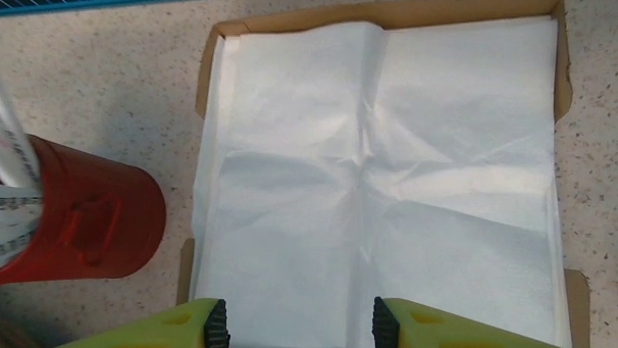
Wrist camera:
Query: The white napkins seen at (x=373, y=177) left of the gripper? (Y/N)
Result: N.
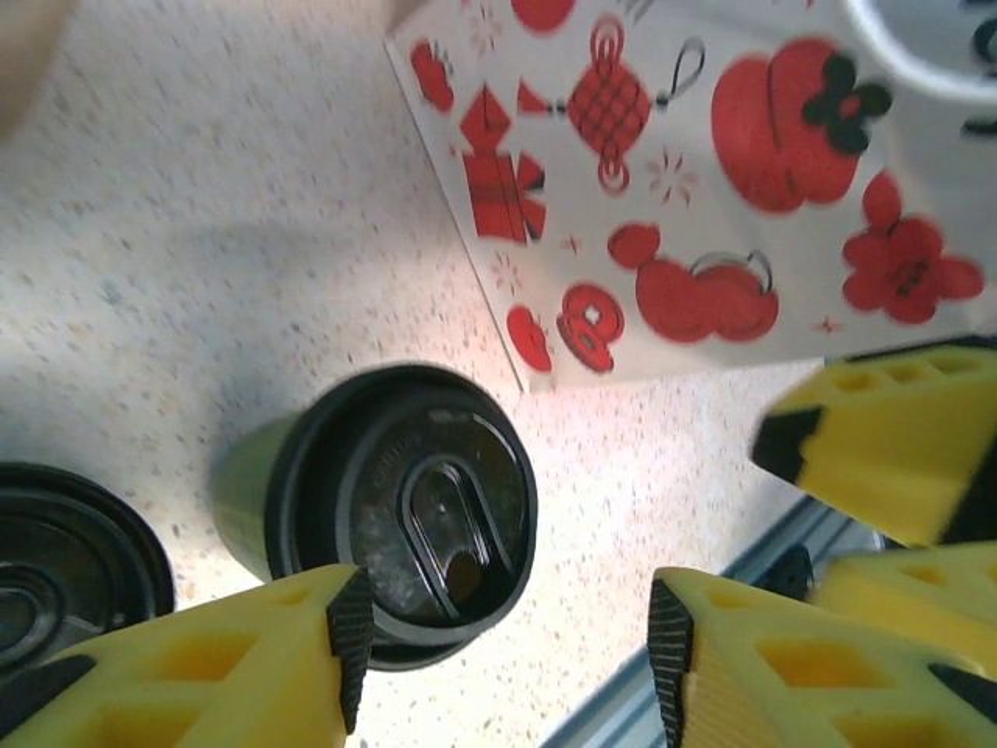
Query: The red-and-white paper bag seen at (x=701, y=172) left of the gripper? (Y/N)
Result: N.
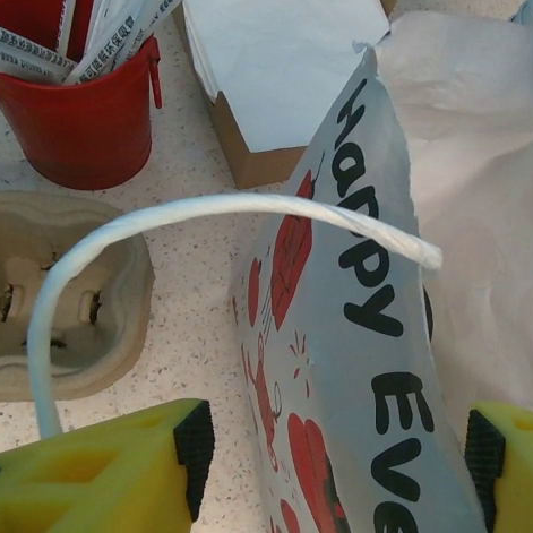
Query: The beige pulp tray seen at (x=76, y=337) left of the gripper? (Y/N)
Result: Y.
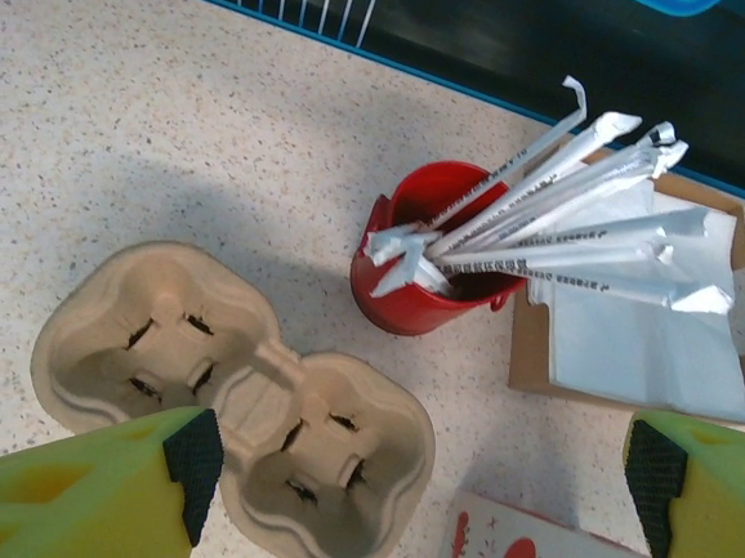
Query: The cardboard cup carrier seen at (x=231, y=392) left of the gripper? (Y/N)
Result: Y.
